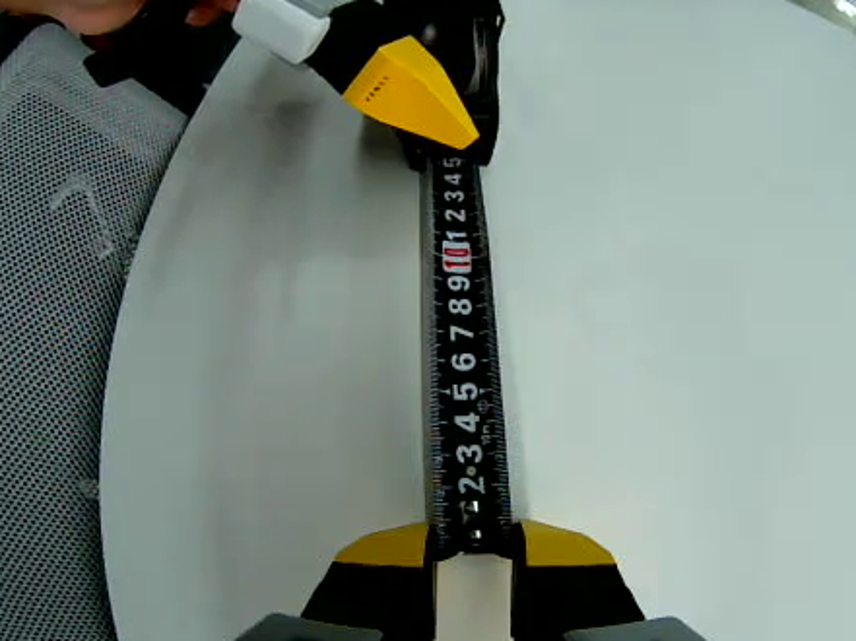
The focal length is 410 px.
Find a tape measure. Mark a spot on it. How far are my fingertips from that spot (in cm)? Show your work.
Where the fingertips would meet: at (490, 506), depth ~ 12.5 cm
Tape measure: at (464, 432), depth ~ 11.9 cm
Forward = object depth - fingertip depth = 11.9 - 12.5 = -0.6 cm
Right of the fingertips ~ -0.8 cm
Down from the fingertips ~ -2.8 cm
Total distance = sqrt(forward**2 + right**2 + down**2) = sqrt((-0.6)**2 + (-0.8)**2 + (-2.8)**2) = 3.0 cm
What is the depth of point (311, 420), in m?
0.139
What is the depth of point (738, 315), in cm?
14.5
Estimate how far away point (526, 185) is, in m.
0.170
